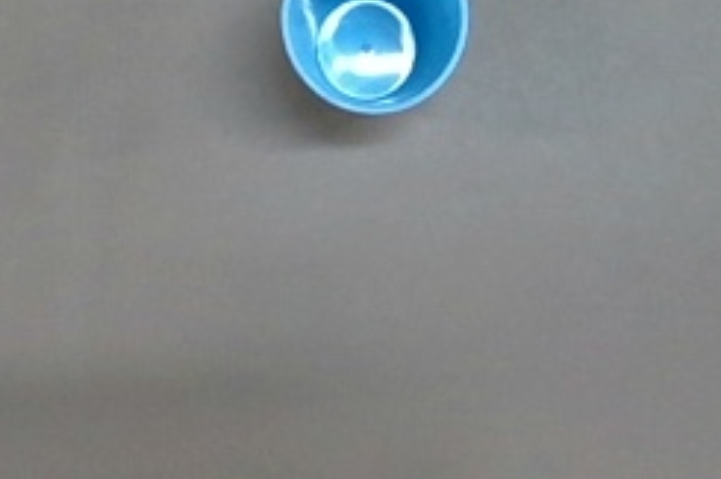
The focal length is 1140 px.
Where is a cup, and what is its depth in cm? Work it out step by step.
Pixel: (375, 10)
Opposite edges: (283, 17), (466, 17)
Span in the image = 466 − 283 = 183 px
Real span ≈ 8.9 cm
Depth = focal length × real span / span in the image = 1140 × 8.9 / 183 = 55.4 cm
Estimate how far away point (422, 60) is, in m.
0.582
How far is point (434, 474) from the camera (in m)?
0.647
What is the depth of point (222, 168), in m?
0.619
